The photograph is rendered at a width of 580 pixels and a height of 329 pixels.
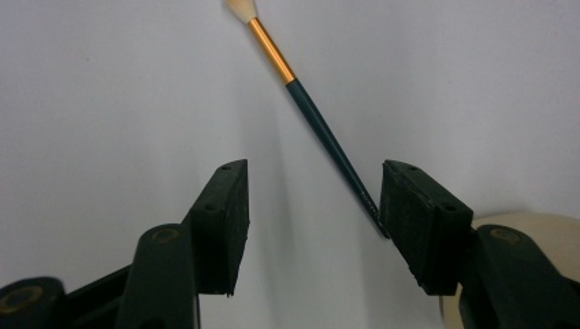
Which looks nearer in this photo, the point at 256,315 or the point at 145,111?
the point at 145,111

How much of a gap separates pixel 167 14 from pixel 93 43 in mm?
37

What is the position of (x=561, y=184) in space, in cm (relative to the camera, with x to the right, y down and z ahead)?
(17.6, 1.3, 19.1)

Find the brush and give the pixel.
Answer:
[322, 126]

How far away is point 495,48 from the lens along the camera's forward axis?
0.174m

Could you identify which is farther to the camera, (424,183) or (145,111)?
(145,111)

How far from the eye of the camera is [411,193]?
7.8 centimetres

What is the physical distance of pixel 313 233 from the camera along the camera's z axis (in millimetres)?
166

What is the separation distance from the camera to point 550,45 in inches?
7.07

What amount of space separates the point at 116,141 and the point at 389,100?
0.143 meters

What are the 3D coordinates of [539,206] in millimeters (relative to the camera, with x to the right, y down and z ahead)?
(161, 27, 190)

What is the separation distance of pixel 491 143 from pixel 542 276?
0.496 ft

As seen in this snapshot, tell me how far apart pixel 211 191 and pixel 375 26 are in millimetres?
133

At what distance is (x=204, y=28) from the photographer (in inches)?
5.74

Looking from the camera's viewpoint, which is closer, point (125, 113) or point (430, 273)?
point (430, 273)

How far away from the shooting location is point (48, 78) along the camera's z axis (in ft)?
0.448

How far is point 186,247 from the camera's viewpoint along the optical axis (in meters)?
0.062

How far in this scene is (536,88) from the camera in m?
0.181
